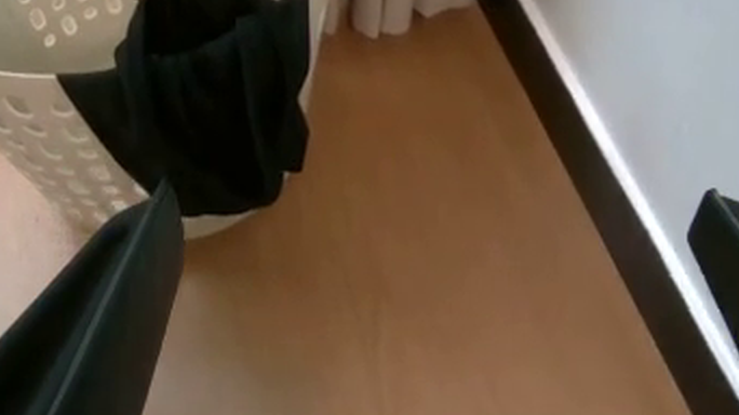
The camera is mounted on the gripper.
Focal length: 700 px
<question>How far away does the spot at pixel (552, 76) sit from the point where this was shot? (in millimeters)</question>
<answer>867 mm</answer>
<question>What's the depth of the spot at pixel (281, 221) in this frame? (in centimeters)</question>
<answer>83.3 cm</answer>
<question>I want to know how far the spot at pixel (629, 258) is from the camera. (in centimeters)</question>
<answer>77.5 cm</answer>
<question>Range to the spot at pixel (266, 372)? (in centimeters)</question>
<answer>73.1 cm</answer>
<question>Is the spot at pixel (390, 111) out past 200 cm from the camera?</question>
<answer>no</answer>
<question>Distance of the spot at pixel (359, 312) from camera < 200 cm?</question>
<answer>yes</answer>
